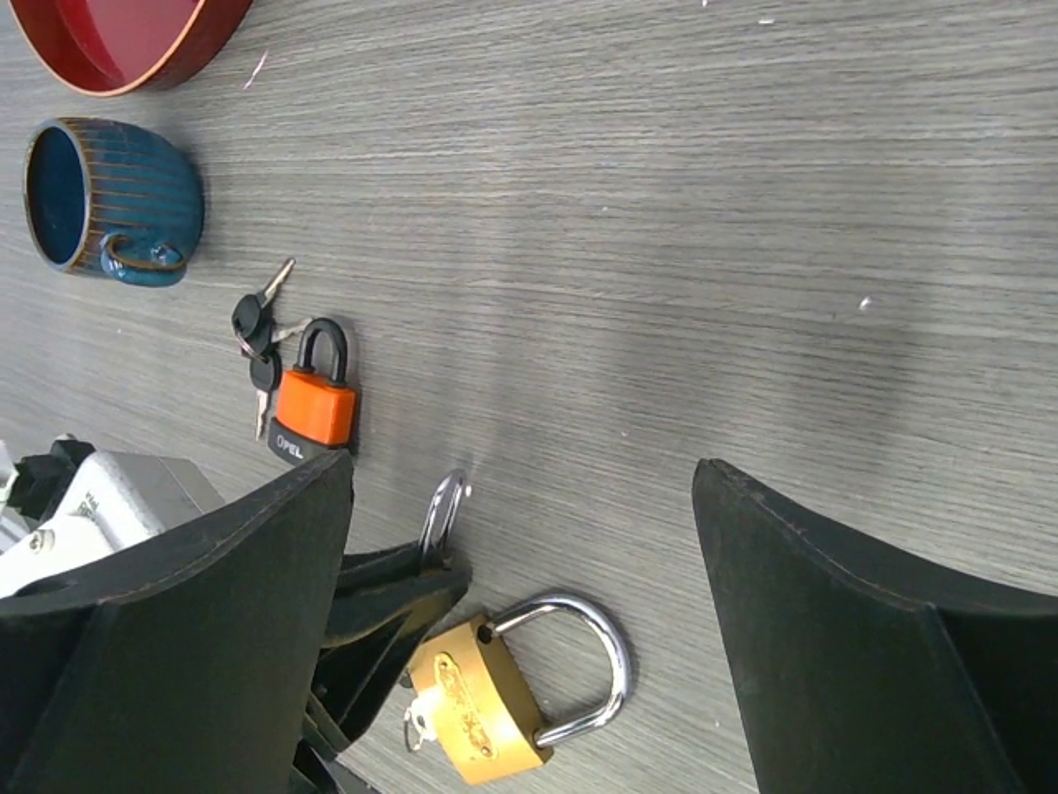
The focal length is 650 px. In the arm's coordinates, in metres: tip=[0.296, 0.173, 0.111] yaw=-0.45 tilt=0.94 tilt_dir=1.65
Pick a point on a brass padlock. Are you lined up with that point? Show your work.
Brass padlock: pixel (475, 703)
Where the gripper would land if lowered vertically: (678, 425)
Error right in the picture: about -0.084 m
Error up in the picture: about -0.128 m
Picture right, in the arm's axes = (cos(yaw), sin(yaw)) = (cos(-0.45), sin(-0.45)) = (0.900, -0.435)
Picture up, in the arm's axes = (-sin(yaw), cos(yaw)) = (0.435, 0.900)
Move = error right * picture right + error up * picture up = -0.084 * (0.900, -0.435) + (-0.128) * (0.435, 0.900) = (-0.131, -0.079) m
New position = tip + move = (0.296, 0.173) + (-0.131, -0.079) = (0.165, 0.094) m
Length of the move = sqrt((-0.131)^2 + (-0.079)^2) = 0.153 m
Lined up (within 0.02 m)? 0.153 >= 0.02, so no
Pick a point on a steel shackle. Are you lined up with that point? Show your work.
Steel shackle: pixel (549, 602)
Where the gripper would land if lowered vertically: (678, 425)
Error right in the picture: about -0.052 m
Error up in the picture: about -0.078 m
Picture right, in the arm's axes = (cos(yaw), sin(yaw)) = (cos(-0.45), sin(-0.45)) = (0.900, -0.435)
Picture up, in the arm's axes = (-sin(yaw), cos(yaw)) = (0.435, 0.900)
Move = error right * picture right + error up * picture up = -0.052 * (0.900, -0.435) + (-0.078) * (0.435, 0.900) = (-0.081, -0.048) m
New position = tip + move = (0.296, 0.173) + (-0.081, -0.048) = (0.215, 0.125) m
Length of the move = sqrt((-0.081)^2 + (-0.048)^2) = 0.094 m
Lined up (within 0.02 m)? 0.094 >= 0.02, so no
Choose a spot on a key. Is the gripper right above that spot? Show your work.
Key: pixel (266, 371)
Where the gripper would land if lowered vertically: (678, 425)
Error right in the picture: about -0.230 m
Error up in the picture: about 0.009 m
Picture right, in the arm's axes = (cos(yaw), sin(yaw)) = (cos(-0.45), sin(-0.45)) = (0.900, -0.435)
Picture up, in the arm's axes = (-sin(yaw), cos(yaw)) = (0.435, 0.900)
Move = error right * picture right + error up * picture up = -0.230 * (0.900, -0.435) + 0.009 * (0.435, 0.900) = (-0.203, 0.108) m
New position = tip + move = (0.296, 0.173) + (-0.203, 0.108) = (0.093, 0.281) m
Length of the move = sqrt((-0.203)^2 + 0.108^2) = 0.230 m
Lined up (within 0.02 m)? 0.230 >= 0.02, so no
